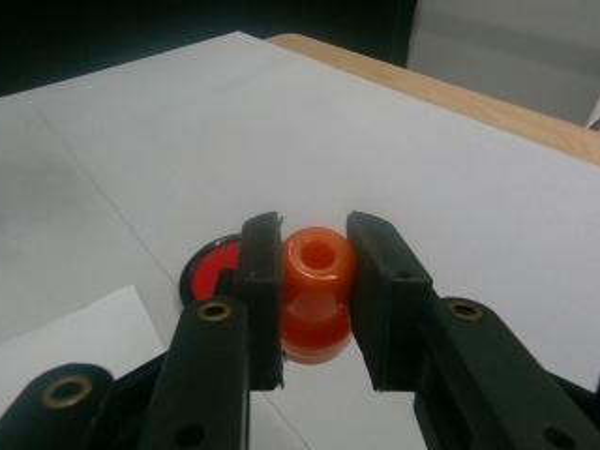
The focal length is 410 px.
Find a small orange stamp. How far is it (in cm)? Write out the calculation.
Location: (315, 272)
Opposite edges: (315, 362), (319, 227)
Size in the image = sqrt((319 - 315)^2 + (362 - 227)^2) = 135 px
Actual size: about 3.2 cm
Distance = focal length * actual size / size in the image = 410 * 3.2 / 135 = 9.7 cm
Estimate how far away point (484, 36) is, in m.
1.430
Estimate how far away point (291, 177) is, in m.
0.311
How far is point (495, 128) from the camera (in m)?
0.356
